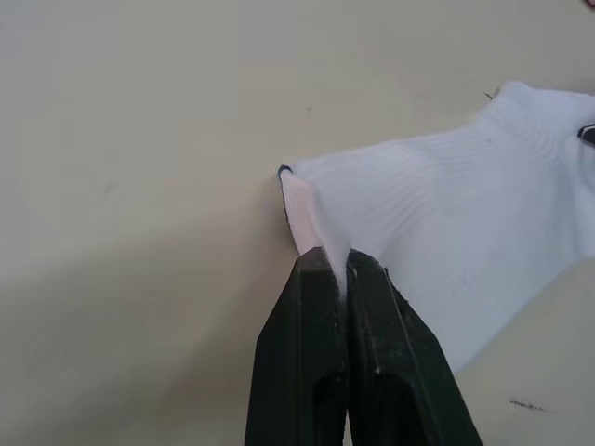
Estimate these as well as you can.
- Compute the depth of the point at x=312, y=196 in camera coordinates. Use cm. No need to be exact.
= 10
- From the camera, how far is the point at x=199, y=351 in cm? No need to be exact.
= 9
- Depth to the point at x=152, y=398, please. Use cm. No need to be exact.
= 8
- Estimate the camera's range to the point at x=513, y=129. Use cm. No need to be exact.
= 18
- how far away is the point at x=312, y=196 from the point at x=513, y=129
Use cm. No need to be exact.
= 13
